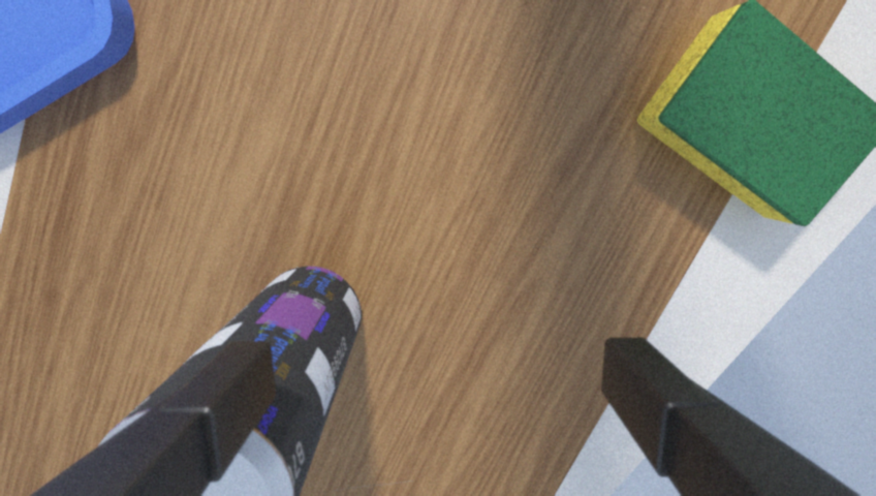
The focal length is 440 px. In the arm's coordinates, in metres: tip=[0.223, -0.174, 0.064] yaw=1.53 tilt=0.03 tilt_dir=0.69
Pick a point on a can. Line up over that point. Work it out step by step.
Can: pixel (305, 373)
Where the gripper would land: (432, 247)
Offset right in the image: about -0.043 m
Offset up in the image: about -0.019 m
Image right, in the arm's axes = (cos(yaw), sin(yaw)) = (cos(1.53), sin(1.53)) = (0.041, 0.999)
Image up, in the arm's axes = (-sin(yaw), cos(yaw)) = (-0.999, 0.041)
Move = offset right * image right + offset up * image up = -0.043 * (0.041, 0.999) + (-0.019) * (-0.999, 0.041) = (0.017, -0.044) m
Goal = tip + move = (0.223, -0.174) + (0.017, -0.044) = (0.240, -0.218) m
Length of the move = sqrt(0.017^2 + (-0.044)^2) = 0.047 m
Lined up before the move (within 0.02 m)? 0.047 >= 0.02, so no
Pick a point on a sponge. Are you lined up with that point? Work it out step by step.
Sponge: pixel (763, 115)
Where the gripper would land: (432, 247)
Offset right in the image: about 0.147 m
Offset up in the image: about 0.065 m
Image right, in the arm's axes = (cos(yaw), sin(yaw)) = (cos(1.53), sin(1.53)) = (0.041, 0.999)
Image up, in the arm's axes = (-sin(yaw), cos(yaw)) = (-0.999, 0.041)
Move = offset right * image right + offset up * image up = 0.147 * (0.041, 0.999) + 0.065 * (-0.999, 0.041) = (-0.059, 0.150) m
Goal = tip + move = (0.223, -0.174) + (-0.059, 0.150) = (0.164, -0.024) m
Length of the move = sqrt((-0.059)^2 + 0.150^2) = 0.161 m
Lined up (within 0.02 m)? 0.161 >= 0.02, so no
